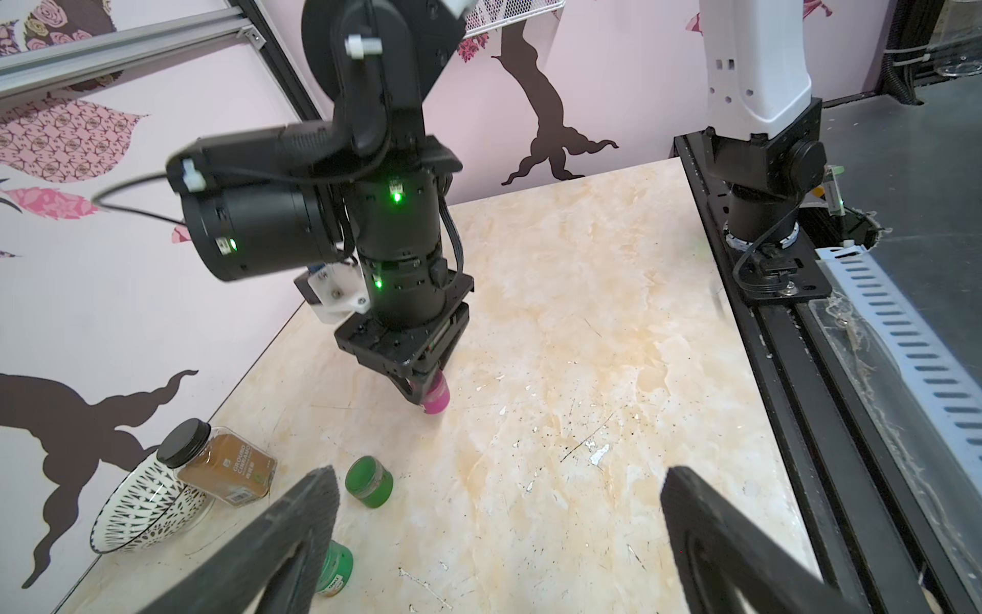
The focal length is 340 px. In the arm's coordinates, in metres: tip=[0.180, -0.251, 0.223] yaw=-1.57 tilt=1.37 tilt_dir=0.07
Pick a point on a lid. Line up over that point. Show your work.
Lid: pixel (182, 444)
Going straight down, the gripper lands: below the image
Offset right in the image ≈ -0.357 m
Offset up in the image ≈ 0.130 m
Image right, in the arm's axes = (cos(yaw), sin(yaw)) = (cos(-1.57), sin(-1.57)) = (0.001, -1.000)
Image up, in the arm's axes = (-sin(yaw), cos(yaw)) = (1.000, 0.001)
Move = offset right × image right + offset up × image up = -0.357 × (0.001, -1.000) + 0.130 × (1.000, 0.001) = (0.130, 0.357) m
Target = tip + move = (0.180, -0.251) + (0.130, 0.357) = (0.310, 0.106) m
Length of the move = √(0.130² + 0.357²) = 0.380 m
Already lined up (within 0.02 m)? 0.380 ≥ 0.02, so no
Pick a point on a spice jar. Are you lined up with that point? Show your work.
Spice jar: pixel (213, 459)
Going straight down, the gripper lands: below the image
Offset right in the image ≈ -0.348 m
Offset up in the image ≈ 0.128 m
Image right, in the arm's axes = (cos(yaw), sin(yaw)) = (cos(-1.57), sin(-1.57)) = (0.001, -1.000)
Image up, in the arm's axes = (-sin(yaw), cos(yaw)) = (1.000, 0.001)
Move = offset right × image right + offset up × image up = -0.348 × (0.001, -1.000) + 0.128 × (1.000, 0.001) = (0.128, 0.348) m
Target = tip + move = (0.180, -0.251) + (0.128, 0.348) = (0.308, 0.097) m
Length of the move = √(0.128² + 0.348²) = 0.371 m
Lined up (within 0.02 m)? 0.371 ≥ 0.02, so no
